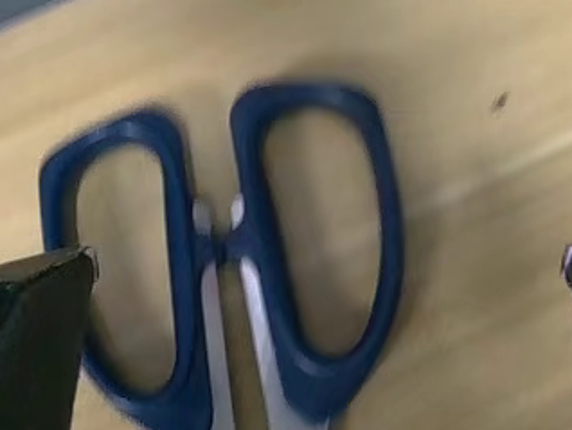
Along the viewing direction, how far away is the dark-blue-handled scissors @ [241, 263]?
16.3 centimetres
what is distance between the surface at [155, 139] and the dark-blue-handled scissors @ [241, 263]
3.8 centimetres
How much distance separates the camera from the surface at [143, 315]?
16.4 centimetres
